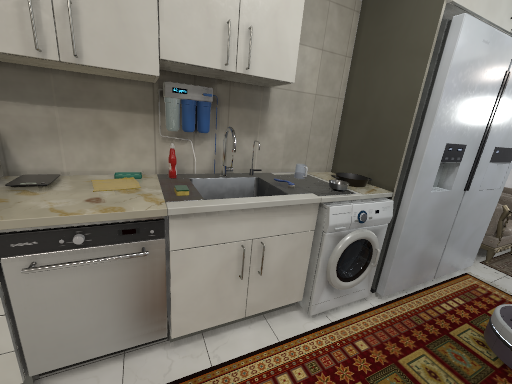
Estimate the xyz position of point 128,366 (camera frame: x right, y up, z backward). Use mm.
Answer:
(-681, -931, -1272)

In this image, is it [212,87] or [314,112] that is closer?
[212,87]

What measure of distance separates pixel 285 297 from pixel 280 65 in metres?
1.50

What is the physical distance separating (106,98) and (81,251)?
0.89m

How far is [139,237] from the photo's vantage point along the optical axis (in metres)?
1.11

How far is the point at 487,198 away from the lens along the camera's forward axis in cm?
219.2

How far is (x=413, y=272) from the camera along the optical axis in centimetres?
200.9

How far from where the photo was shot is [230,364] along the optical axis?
4.352ft

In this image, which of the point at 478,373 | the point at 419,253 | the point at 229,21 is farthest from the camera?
the point at 419,253

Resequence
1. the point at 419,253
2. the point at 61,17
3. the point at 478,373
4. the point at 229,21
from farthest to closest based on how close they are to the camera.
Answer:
the point at 419,253 → the point at 478,373 → the point at 229,21 → the point at 61,17

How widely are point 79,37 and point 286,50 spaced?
3.422ft

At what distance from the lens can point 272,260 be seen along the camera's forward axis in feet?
4.87

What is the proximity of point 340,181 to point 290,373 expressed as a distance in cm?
121.3

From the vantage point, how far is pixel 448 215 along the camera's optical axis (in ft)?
6.47

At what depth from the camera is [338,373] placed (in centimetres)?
133.2

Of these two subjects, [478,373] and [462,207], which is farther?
[462,207]

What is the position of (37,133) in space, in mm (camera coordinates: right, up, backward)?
(-1203, 322, -1312)

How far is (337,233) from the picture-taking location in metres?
1.54

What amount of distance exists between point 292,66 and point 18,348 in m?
1.98

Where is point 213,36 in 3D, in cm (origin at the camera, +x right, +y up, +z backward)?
(-22.2, 81.1, -124.4)

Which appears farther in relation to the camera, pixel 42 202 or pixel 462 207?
pixel 462 207

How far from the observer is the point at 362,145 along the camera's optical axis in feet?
6.47

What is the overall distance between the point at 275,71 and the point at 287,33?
219mm
